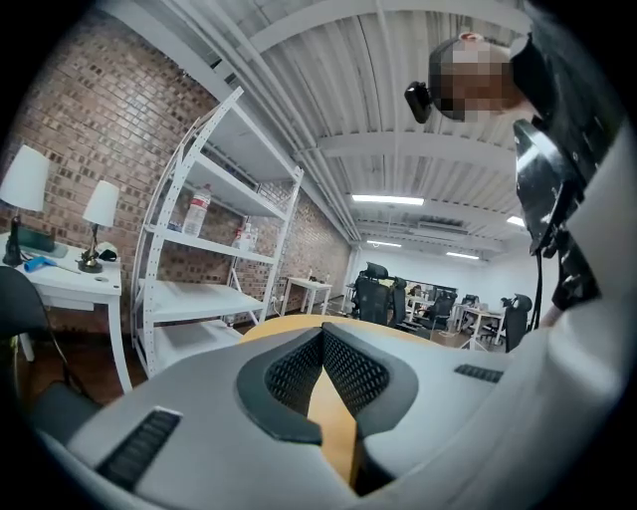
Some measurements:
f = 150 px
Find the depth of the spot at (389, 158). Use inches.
78.6 inches

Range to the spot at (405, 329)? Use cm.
130.2 centimetres

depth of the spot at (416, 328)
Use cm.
126.2 centimetres

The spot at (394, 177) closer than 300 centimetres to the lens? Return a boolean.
True

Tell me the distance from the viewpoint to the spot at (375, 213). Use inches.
153.9 inches

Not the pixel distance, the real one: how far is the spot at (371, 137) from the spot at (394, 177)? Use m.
0.674 metres

